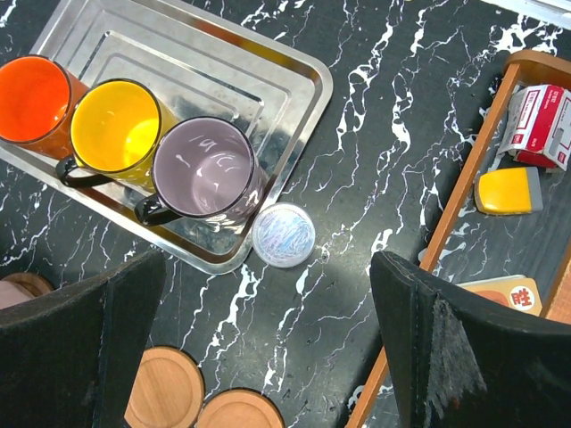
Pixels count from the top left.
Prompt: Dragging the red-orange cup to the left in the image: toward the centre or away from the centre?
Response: away from the centre

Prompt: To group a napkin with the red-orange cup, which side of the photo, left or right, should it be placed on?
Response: left

